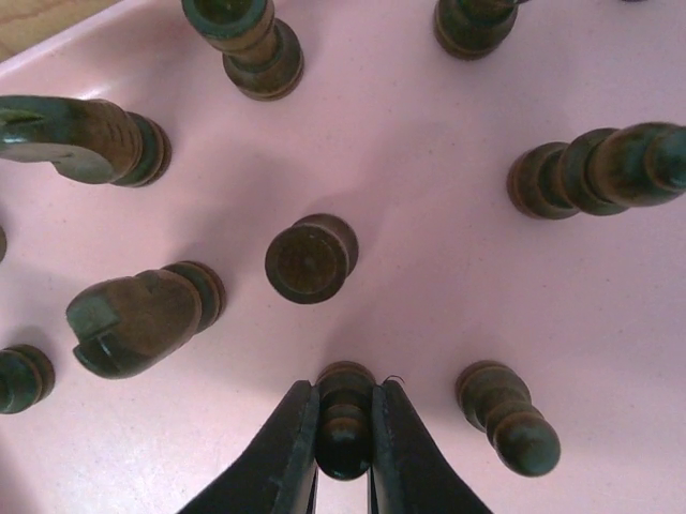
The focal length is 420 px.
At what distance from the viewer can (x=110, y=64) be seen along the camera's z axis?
0.09m

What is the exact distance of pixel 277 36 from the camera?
0.08 metres

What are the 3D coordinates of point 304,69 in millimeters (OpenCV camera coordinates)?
(-9, -42, 95)

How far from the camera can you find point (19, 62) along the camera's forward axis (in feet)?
0.28

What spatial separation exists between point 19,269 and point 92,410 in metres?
0.04

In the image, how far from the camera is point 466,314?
0.10 metres

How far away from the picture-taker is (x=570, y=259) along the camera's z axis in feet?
0.32

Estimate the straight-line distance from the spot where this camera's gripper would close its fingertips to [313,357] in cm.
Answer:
1.4

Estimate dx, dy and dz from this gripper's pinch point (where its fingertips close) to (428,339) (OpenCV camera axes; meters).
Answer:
(0.019, -0.014, 0.004)

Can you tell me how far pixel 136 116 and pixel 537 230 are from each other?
0.304 feet

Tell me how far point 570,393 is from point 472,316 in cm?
3.0

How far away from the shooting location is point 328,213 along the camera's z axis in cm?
9.7

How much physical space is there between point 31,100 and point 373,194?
0.06m

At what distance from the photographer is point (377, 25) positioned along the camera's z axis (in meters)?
0.09

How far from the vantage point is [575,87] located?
9.2 cm

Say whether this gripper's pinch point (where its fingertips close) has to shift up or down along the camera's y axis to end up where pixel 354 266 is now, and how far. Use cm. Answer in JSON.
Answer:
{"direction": "up", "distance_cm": 3.2}

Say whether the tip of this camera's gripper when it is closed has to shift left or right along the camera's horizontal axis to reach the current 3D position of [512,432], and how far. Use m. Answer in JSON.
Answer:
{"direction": "right", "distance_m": 0.030}

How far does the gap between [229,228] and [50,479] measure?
80 mm

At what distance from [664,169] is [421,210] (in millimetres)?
49

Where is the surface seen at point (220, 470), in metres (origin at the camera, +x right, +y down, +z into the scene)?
(-0.031, 0.054, 0.105)

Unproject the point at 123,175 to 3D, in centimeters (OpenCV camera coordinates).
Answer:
(-4.4, -1.6, 8.4)

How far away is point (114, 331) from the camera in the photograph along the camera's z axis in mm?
64
